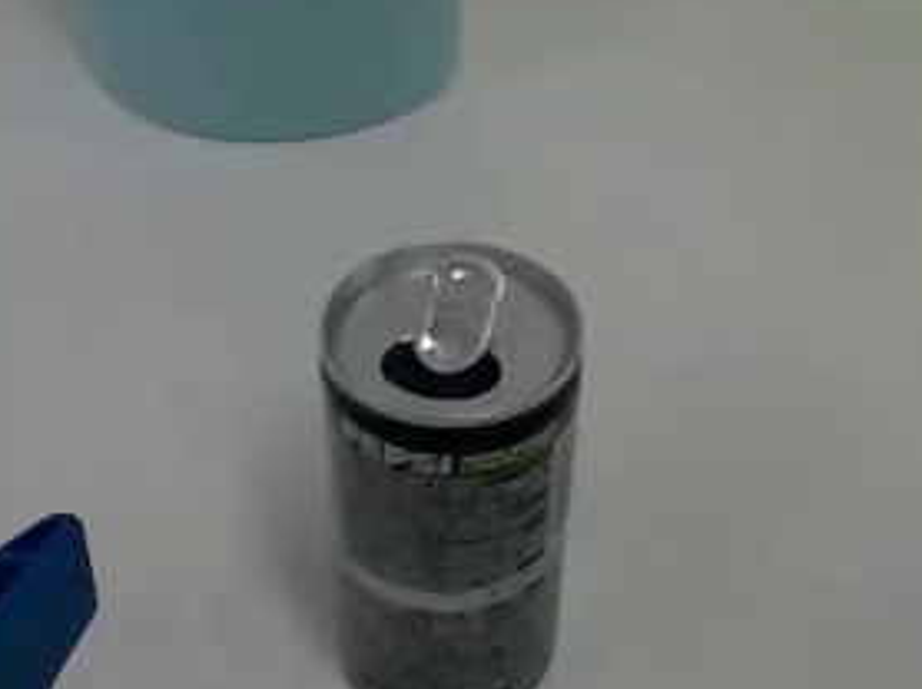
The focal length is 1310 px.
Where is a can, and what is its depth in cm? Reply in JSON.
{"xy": [452, 485], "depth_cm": 24.4}
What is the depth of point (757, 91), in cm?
54.0
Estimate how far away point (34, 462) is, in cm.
34.3
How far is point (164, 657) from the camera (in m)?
0.29
